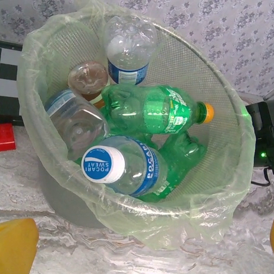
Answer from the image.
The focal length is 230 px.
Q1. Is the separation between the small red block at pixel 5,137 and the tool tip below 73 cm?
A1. yes

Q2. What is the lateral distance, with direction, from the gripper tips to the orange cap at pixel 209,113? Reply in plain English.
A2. Maybe 8.1 cm to the right.

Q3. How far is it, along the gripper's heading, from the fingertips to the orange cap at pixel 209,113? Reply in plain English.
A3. Close to 25.1 cm.

